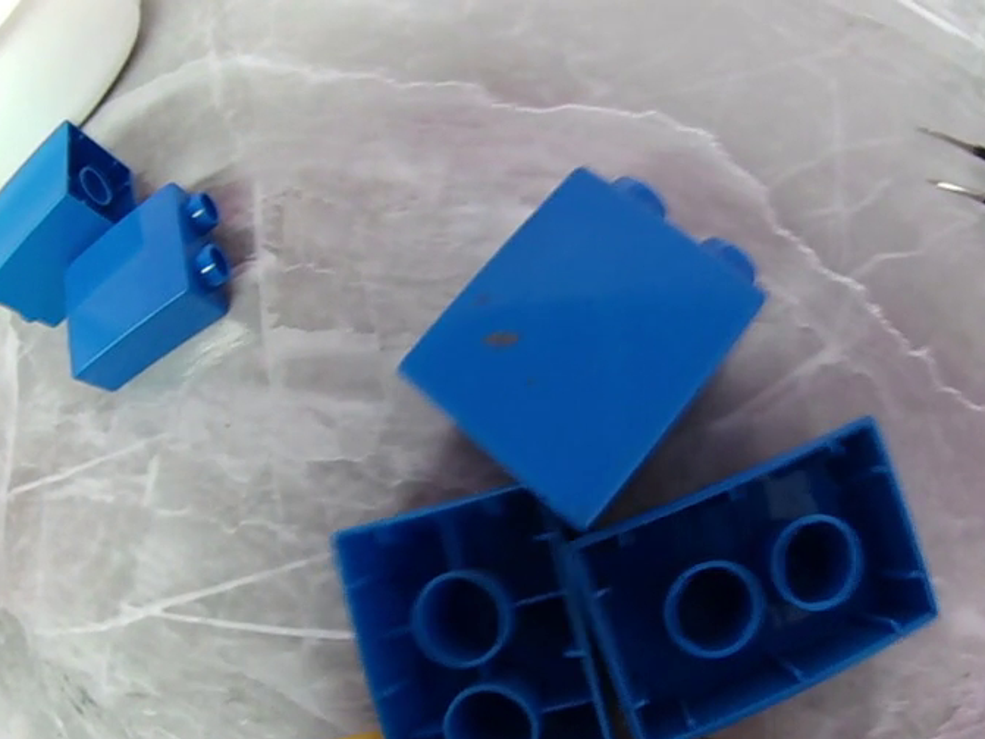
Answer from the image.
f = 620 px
Suppose the image is mirrored top-to-bottom; is the blue brick at column 476, row 653 then positioned lower in it than the blue lego at column 599, row 321?
Answer: No.
If you cropped rows off the bottom of the photo one at a time, which of the blue lego at column 599, row 321 or the blue brick at column 476, row 653 would disappear first?
Answer: The blue brick.
